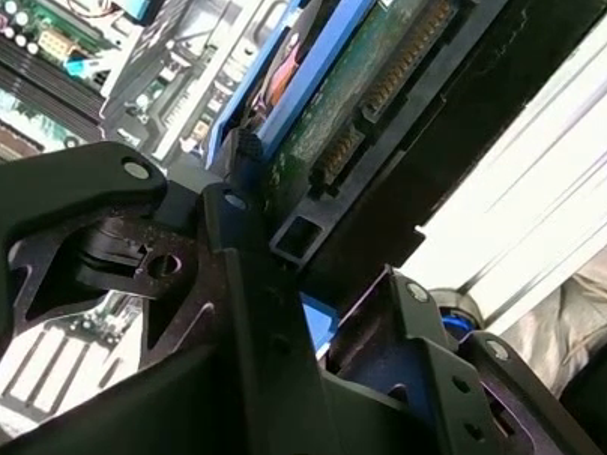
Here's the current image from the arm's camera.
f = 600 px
Estimate depth: the spot at pixel [45, 406].
A) 0.45 m
B) 0.73 m
C) 0.28 m
D) 0.18 m
A) 0.45 m
Compare the spot at pixel [365, 138] with the spot at pixel [278, 376]: which one is closer to the camera?
A) the spot at pixel [365, 138]
B) the spot at pixel [278, 376]
B) the spot at pixel [278, 376]
Estimate, in the real 3D scene, the distance from the spot at pixel [278, 376] to the spot at pixel [310, 155].
A) 0.12 m
B) 0.06 m
B) 0.06 m
How far do you reckon the spot at pixel [365, 138] is from the spot at pixel [17, 5]?
A) 0.36 m
B) 0.23 m
A) 0.36 m
Which object has the greater depth, the spot at pixel [484, 340] or the spot at pixel [272, 263]?
A) the spot at pixel [484, 340]
B) the spot at pixel [272, 263]
A) the spot at pixel [484, 340]
